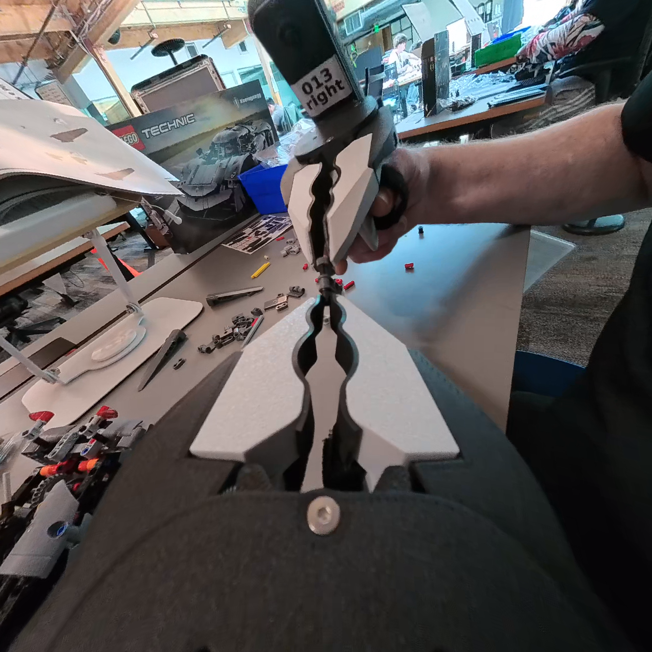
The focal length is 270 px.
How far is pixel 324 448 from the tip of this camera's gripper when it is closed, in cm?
10.5

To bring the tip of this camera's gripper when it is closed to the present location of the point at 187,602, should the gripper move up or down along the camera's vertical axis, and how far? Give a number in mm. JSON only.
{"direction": "down", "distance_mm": 56}

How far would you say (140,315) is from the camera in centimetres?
44.3

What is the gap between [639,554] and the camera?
118 millimetres

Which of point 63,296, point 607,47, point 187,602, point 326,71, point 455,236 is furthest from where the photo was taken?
point 63,296

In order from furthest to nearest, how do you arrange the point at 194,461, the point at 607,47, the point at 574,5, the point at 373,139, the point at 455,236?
1. the point at 574,5
2. the point at 607,47
3. the point at 455,236
4. the point at 373,139
5. the point at 194,461

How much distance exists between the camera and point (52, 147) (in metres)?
0.336

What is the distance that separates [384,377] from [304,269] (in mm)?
345

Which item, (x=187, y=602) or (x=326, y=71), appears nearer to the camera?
(x=187, y=602)

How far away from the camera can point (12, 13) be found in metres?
4.063

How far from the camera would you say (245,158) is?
696 millimetres

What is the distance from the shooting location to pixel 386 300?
0.979ft

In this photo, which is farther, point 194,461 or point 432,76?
point 432,76

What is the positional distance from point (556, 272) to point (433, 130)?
0.933m

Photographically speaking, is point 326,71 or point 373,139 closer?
point 373,139

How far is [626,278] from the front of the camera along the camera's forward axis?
45.44 inches

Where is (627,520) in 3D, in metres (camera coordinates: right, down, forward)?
(0.139, 0.090, 0.126)

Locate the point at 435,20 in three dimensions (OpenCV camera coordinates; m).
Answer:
(0.990, -2.772, 2.480)

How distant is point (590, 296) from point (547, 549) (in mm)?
1541

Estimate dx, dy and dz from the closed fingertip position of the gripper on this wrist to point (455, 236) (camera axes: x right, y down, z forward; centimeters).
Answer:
(16.7, -10.0, 20.1)

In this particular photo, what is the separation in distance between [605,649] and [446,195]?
310 mm

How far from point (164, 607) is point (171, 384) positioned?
0.298 meters

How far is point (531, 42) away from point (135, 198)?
204.0 centimetres

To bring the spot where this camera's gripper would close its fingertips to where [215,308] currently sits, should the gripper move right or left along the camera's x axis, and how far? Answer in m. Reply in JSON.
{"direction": "left", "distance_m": 0.162}

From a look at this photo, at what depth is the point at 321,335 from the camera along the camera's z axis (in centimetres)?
28.5

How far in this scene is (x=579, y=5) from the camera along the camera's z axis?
1.174 m

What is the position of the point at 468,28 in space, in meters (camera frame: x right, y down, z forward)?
(1.155, -2.406, 2.213)
